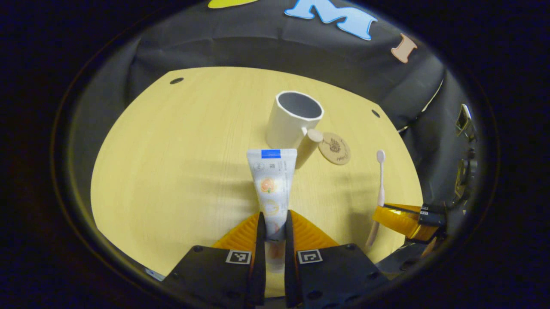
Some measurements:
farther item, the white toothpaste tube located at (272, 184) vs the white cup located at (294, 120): the white cup
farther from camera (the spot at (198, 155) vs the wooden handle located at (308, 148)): the spot at (198, 155)
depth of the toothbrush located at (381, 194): 7 in
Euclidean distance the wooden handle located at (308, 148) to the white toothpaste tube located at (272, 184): 3 in
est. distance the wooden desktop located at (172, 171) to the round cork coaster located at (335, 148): 14 in
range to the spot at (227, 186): 8 in
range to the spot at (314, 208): 9 in
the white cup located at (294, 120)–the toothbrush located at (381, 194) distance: 8 in
